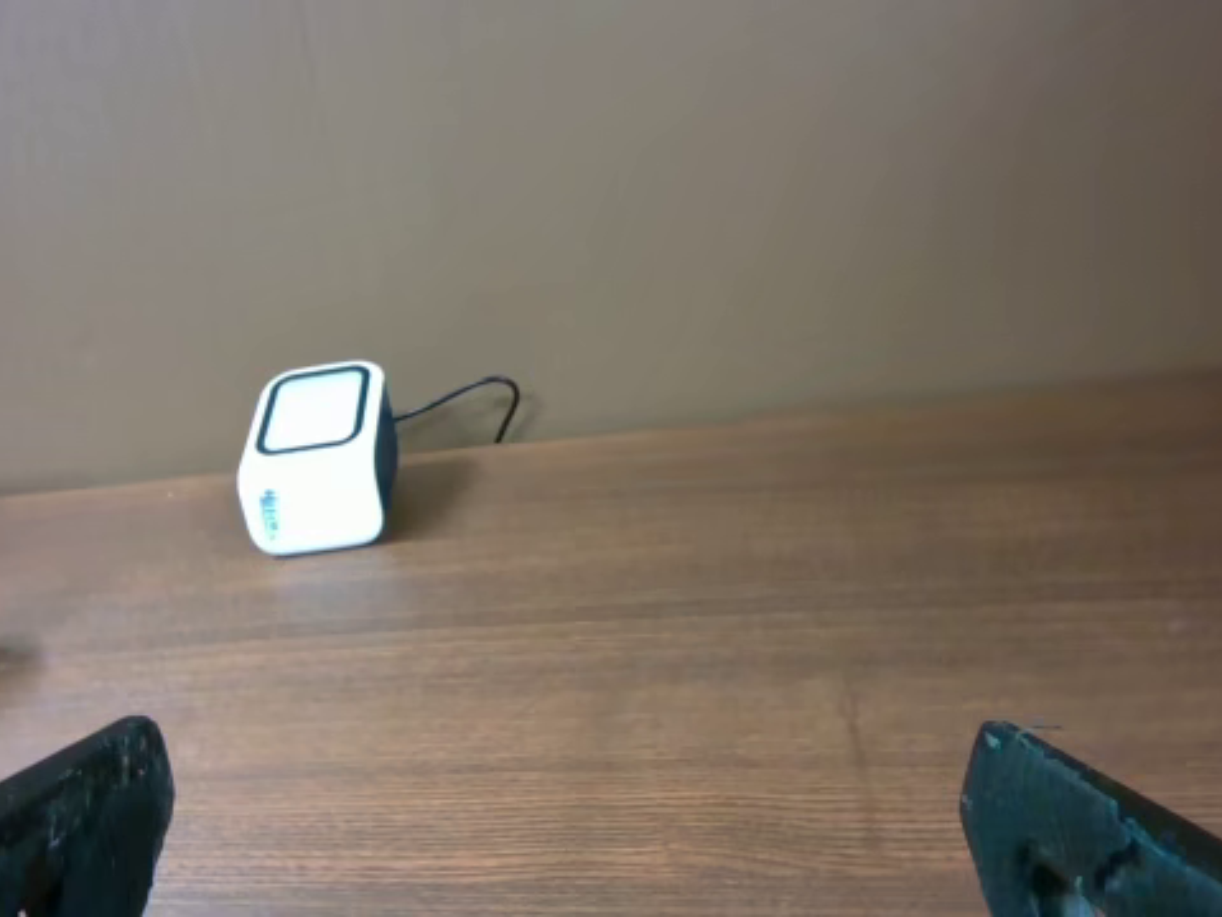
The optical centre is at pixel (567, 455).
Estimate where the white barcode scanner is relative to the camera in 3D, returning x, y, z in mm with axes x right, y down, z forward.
(-153, -4, 521)
